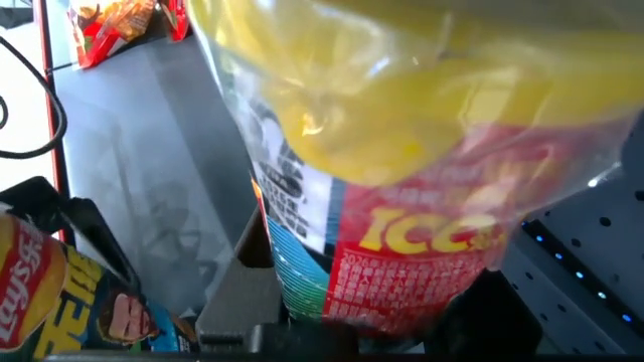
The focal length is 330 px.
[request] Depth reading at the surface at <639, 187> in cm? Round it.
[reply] 17
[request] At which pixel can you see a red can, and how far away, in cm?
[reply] no red can in this image
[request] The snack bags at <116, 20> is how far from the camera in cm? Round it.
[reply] 45
